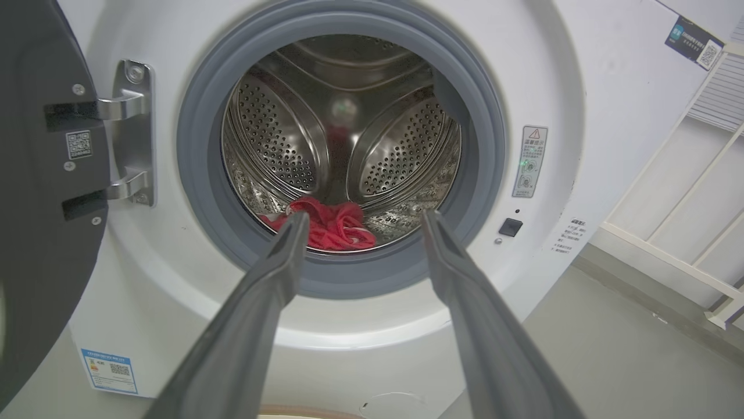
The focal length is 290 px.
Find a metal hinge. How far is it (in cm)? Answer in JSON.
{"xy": [125, 109], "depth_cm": 23.4}
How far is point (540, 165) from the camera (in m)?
0.312
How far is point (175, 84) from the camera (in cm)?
25.1
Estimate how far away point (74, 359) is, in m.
0.440
